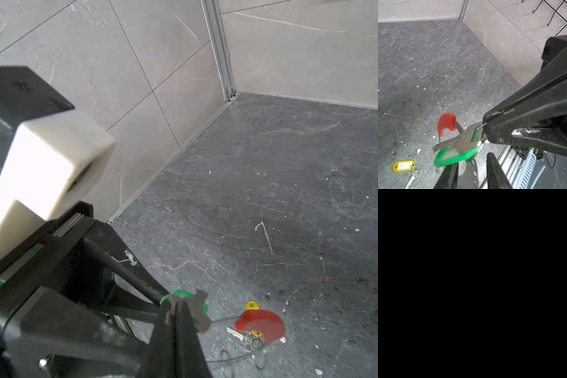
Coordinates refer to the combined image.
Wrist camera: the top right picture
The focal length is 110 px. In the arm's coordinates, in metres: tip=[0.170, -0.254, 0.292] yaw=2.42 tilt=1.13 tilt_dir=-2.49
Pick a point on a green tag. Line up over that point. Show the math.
Green tag: at (454, 155)
Spot straight below the gripper: (431, 177)
Error right in the picture ≈ -0.018 m (measured parallel to the ground, though from here the point appears right of the landing spot)
Error up in the picture ≈ 0.001 m
Picture right, in the arm's axes = (cos(yaw), sin(yaw)) = (cos(2.42), sin(2.42)) = (-0.751, 0.661)
Picture up, in the arm's axes = (-sin(yaw), cos(yaw)) = (-0.661, -0.751)
Move = error right × picture right + error up × picture up = -0.018 × (-0.751, 0.661) + 0.001 × (-0.661, -0.751) = (0.013, -0.013) m
New position = tip + move = (0.170, -0.254) + (0.013, -0.013) = (0.183, -0.267) m
Distance to move = √(0.013² + (-0.013)²) = 0.018 m
Lined up to begin with (within 0.02 m)? 0.018 < 0.02, so yes
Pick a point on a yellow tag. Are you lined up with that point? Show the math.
Yellow tag: at (403, 165)
Spot straight below the gripper: (431, 177)
Error right in the picture ≈ -0.074 m
Error up in the picture ≈ 0.022 m
Picture right, in the arm's axes = (cos(yaw), sin(yaw)) = (cos(2.42), sin(2.42)) = (-0.751, 0.661)
Picture up, in the arm's axes = (-sin(yaw), cos(yaw)) = (-0.661, -0.751)
Move = error right × picture right + error up × picture up = -0.074 × (-0.751, 0.661) + 0.022 × (-0.661, -0.751) = (0.041, -0.065) m
New position = tip + move = (0.170, -0.254) + (0.041, -0.065) = (0.211, -0.319) m
Distance to move = √(0.041² + (-0.065)²) = 0.077 m
Lined up (within 0.02 m)? 0.077 ≥ 0.02, so no
